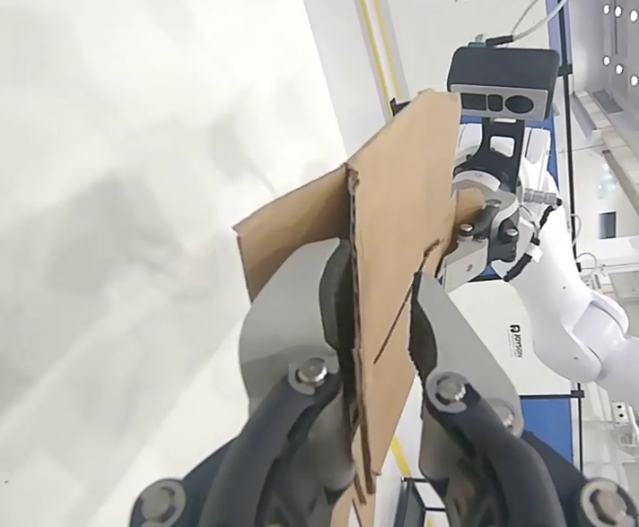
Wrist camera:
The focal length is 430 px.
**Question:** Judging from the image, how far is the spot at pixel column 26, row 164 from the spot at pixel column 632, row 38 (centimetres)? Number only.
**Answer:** 794.2

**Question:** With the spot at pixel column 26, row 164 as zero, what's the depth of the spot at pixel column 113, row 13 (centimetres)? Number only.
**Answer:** 6.0

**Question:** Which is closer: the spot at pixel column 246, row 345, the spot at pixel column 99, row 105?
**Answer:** spot at pixel column 246, row 345

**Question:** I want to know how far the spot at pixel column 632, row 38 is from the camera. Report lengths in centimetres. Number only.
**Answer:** 569.7

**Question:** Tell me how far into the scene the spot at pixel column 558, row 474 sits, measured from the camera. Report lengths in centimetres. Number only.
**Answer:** 6.9

